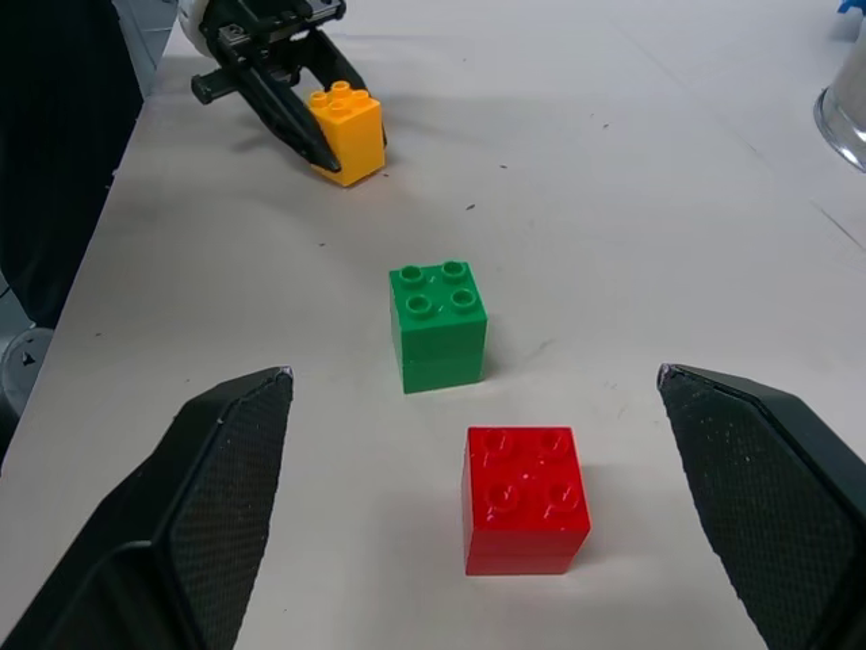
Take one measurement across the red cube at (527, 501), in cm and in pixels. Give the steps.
Real size ≈ 4.1 cm
Edge pixels: (527, 428), (527, 573)
Size in the image = 573 - 428 = 145 px
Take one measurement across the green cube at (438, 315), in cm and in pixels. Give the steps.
Real size ≈ 4.3 cm
Edge pixels: (433, 267), (446, 386)
Size in the image = sqrt((446 - 433)^2 + (386 - 267)^2) = 120 px
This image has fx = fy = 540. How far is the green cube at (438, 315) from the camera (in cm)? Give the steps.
Distance from the camera = focal length * real size / size in the image = 540 * 4.3 / 120 = 19.4 cm
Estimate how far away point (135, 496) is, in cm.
6.1
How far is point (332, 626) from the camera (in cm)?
14.3
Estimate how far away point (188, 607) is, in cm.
6.0
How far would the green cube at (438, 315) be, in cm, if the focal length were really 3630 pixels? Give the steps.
Distance from the camera = focal length * real size / size in the image = 3630 * 4.3 / 120 = 130.1 cm
